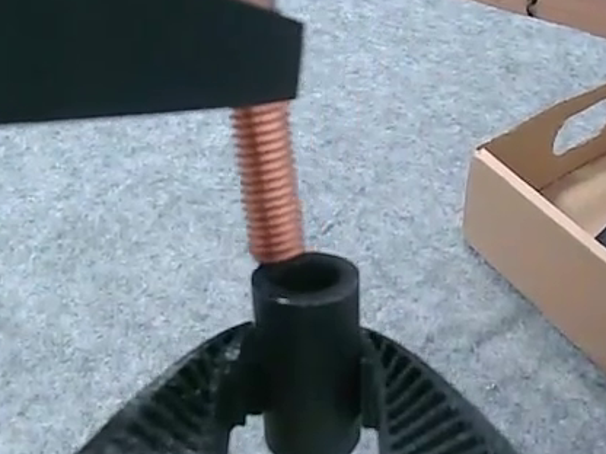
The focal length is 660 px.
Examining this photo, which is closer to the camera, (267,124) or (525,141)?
(267,124)

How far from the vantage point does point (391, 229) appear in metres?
0.379

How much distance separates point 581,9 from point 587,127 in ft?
2.899

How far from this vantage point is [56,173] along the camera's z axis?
462mm

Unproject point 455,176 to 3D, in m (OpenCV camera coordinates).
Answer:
(0.092, -0.030, 0.394)

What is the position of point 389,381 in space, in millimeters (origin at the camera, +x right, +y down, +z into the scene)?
(15, 27, 114)

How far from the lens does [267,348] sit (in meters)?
0.122

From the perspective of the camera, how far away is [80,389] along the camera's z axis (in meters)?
0.347

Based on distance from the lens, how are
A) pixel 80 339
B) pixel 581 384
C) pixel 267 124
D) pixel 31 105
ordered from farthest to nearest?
1. pixel 80 339
2. pixel 581 384
3. pixel 267 124
4. pixel 31 105

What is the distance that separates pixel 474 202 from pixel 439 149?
0.076m

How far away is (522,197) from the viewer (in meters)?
0.326

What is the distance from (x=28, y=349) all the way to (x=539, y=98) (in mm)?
345

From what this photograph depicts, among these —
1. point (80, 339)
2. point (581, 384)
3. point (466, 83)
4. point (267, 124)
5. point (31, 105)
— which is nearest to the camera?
point (31, 105)

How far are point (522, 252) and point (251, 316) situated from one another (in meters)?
0.146

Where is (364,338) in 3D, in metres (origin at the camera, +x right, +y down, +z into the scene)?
(0.012, 0.022, 0.127)

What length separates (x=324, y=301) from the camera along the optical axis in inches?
4.56

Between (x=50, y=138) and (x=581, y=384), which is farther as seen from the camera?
(x=50, y=138)

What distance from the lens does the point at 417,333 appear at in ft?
1.083

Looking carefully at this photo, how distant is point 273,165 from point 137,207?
314 mm

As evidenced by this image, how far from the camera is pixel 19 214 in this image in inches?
17.31

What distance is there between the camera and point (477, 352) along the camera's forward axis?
0.316 m

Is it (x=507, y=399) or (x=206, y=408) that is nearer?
(x=206, y=408)

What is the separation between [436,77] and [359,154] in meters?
0.092
